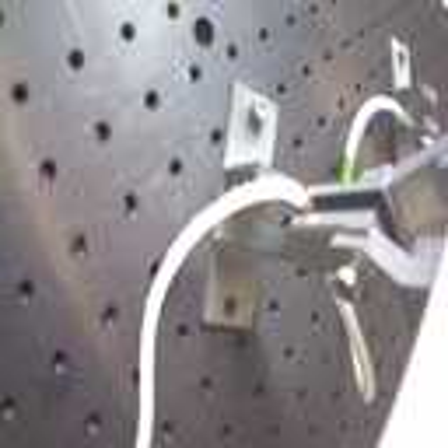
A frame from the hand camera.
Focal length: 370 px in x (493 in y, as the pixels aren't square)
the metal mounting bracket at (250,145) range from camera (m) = 0.179
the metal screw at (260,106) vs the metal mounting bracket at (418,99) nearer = metal screw
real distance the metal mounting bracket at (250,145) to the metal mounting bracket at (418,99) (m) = 0.162
